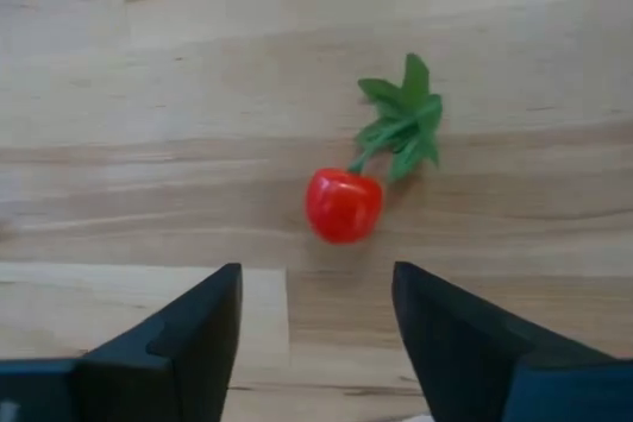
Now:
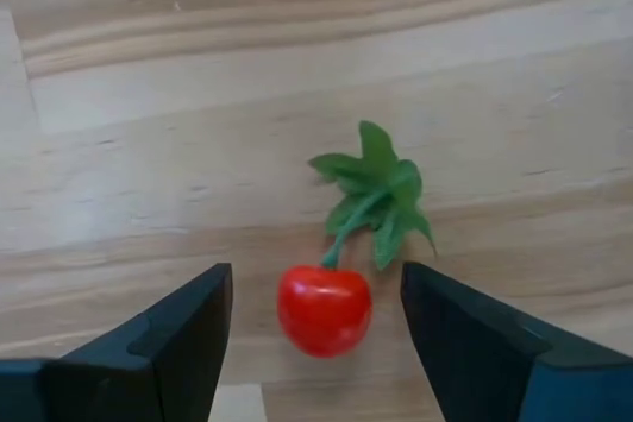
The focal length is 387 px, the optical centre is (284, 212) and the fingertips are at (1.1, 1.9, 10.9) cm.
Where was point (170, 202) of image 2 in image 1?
[231, 113]
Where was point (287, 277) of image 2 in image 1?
[317, 176]
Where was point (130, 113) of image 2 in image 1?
[206, 35]
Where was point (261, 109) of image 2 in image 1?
[319, 37]
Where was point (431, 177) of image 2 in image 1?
[452, 105]
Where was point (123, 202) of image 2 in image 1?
[192, 111]
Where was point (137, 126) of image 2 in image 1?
[210, 46]
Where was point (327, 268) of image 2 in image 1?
[352, 172]
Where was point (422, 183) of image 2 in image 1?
[442, 115]
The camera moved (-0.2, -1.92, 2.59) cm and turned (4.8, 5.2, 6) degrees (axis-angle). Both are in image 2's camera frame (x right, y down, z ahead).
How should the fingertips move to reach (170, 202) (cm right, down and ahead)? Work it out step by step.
In image 1: (231, 113)
Lens distortion: small
With the camera's turn undone = (231, 113) rotated by (-4.8, -5.2, -6) degrees = (187, 153)
Parallax in y = 153 - 202 = -49 px
Pixels from centre = 153 - 212 = -59 px
Depth = (focal length × move down - pixels from centre × move ahead) / parallax = (387 × (-1.92) - (-59) × 2.59) / (-49) = (-743.04 - (-152.81)) / (-49) = -590.23 / (-49) = 12.0 cm
Right of the camera = (x - centre x) × depth / focal length = (170 - 284) × 12.0 / 387 = -3.5 cm
Down from the camera = (y - centre y) × depth / focal length = (202 - 212) × 12.0 / 387 = -0.3 cm
Offset = (right, down, depth) - fingertips = (-3.5, -0.3, 12.0) - (1.1, 1.9, 10.9) = (-4.6, -2.2, 1.1) cm
Is that point where the fingertips would close? no
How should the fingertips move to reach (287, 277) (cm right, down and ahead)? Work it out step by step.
In image 1: (317, 176)
Lens distortion: small
With the camera's turn undone = (317, 176) rotated by (-4.8, -5.2, -6) degrees = (280, 207)
Parallax in y = 207 - 277 = -70 px
Pixels from centre = 207 - 212 = -5 px
Depth = (focal length × move down - pixels from centre × move ahead) / parallax = (387 × (-1.92) - (-5) × 2.59) / (-70) = (-743.04 - (-12.95)) / (-70) = -730.09 / (-70) = 10.4 cm
Right of the camera = (x - centre x) × depth / focal length = (287 - 284) × 10.4 / 387 = 0.1 cm
Down from the camera = (y - centre y) × depth / focal length = (277 - 212) × 10.4 / 387 = 1.7 cm
Offset = (right, down, depth) - fingertips = (0.1, 1.7, 10.4) - (1.1, 1.9, 10.9) = (-1.0, -0.2, -0.5) cm
Is that point where the fingertips would close? yes
